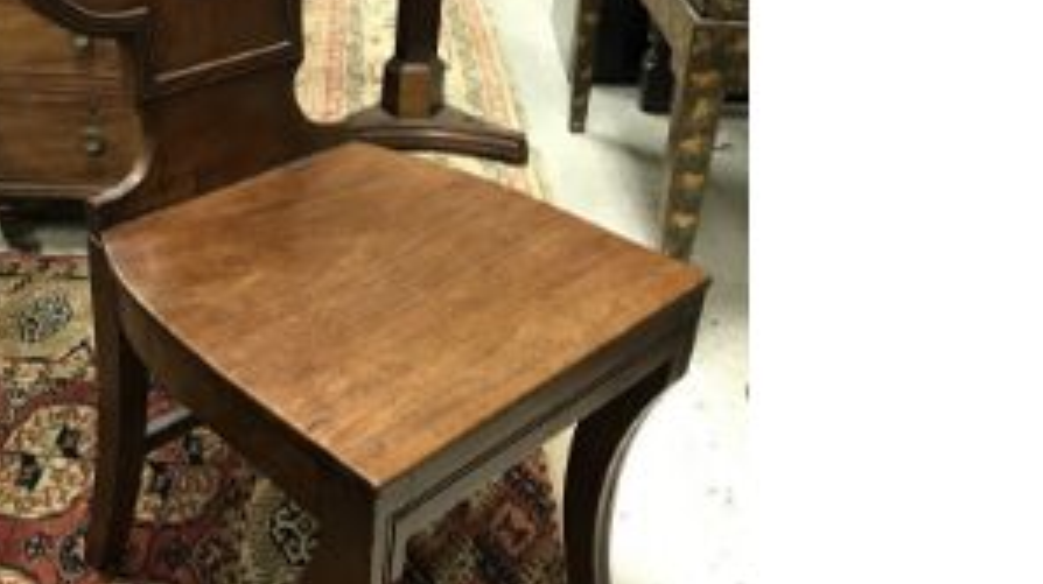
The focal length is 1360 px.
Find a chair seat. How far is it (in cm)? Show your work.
Position in the image: (386, 298)
Opposite edges: (113, 271), (694, 292)
Apparent size = sqrt((694 - 113)^2 + (292 - 271)^2) = 581 px
True size: about 45.1 cm
Depth = focal length * true size / apparent size = 1360 * 45.1 / 581 = 105.6 cm
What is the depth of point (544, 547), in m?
1.39
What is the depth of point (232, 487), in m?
1.47
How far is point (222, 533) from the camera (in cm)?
140.5
